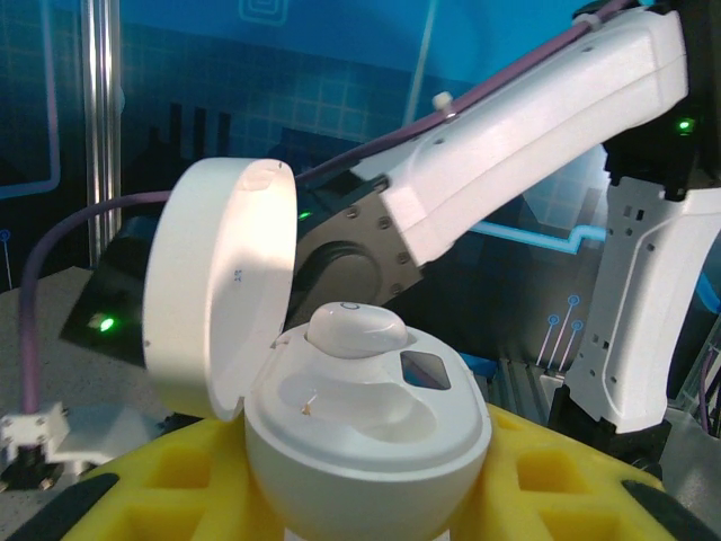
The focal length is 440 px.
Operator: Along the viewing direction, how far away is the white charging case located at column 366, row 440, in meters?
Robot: Roughly 0.058 meters from the viewpoint.
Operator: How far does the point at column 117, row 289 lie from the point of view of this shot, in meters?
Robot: It's 0.195 meters away.
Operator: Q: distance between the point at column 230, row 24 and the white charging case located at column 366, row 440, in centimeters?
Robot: 73.9 centimeters or so.
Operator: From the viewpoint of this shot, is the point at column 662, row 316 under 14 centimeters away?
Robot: No
